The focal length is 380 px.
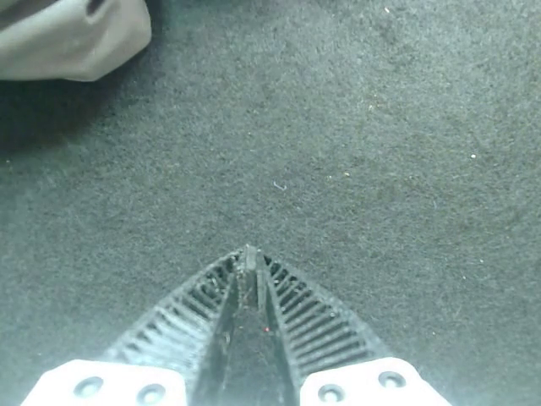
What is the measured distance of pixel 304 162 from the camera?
0.481 ft

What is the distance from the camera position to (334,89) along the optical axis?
147 mm

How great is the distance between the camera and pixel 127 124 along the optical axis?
0.151 m

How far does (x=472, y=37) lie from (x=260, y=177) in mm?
94

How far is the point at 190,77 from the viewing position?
0.153 meters

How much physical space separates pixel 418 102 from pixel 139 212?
0.115 metres

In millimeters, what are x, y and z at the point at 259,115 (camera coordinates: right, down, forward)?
(-3, -32, 150)

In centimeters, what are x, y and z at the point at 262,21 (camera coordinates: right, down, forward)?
(-0.1, -6.9, 15.0)

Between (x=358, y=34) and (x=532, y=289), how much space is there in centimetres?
11.4

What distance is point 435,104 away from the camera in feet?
0.471

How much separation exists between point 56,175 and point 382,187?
126 mm

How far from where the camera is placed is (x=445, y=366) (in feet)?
0.445

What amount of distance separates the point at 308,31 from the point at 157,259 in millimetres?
105

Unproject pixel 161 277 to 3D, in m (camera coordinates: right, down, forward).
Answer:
(-0.040, 0.030, 0.146)

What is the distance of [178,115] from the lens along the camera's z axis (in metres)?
0.151

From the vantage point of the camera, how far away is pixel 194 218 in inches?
5.90

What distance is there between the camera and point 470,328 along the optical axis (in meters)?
0.136
